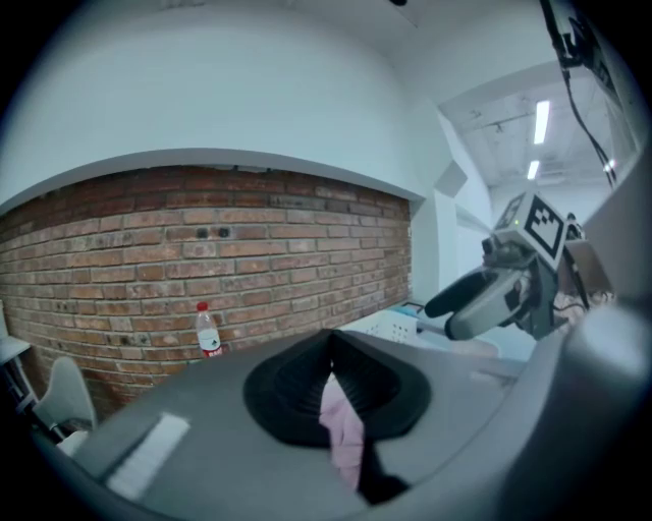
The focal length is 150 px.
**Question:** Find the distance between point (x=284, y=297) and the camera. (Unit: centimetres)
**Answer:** Around 56.5 centimetres.

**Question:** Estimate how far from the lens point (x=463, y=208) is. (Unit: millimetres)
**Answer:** Around 1270 millimetres.

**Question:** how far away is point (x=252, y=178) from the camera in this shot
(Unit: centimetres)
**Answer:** Around 49.4 centimetres.

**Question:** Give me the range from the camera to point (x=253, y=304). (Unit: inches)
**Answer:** Around 20.0 inches.

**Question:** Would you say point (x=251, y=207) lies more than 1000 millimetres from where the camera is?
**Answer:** Nope.

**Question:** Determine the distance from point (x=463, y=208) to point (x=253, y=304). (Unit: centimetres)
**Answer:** Around 197.5 centimetres.

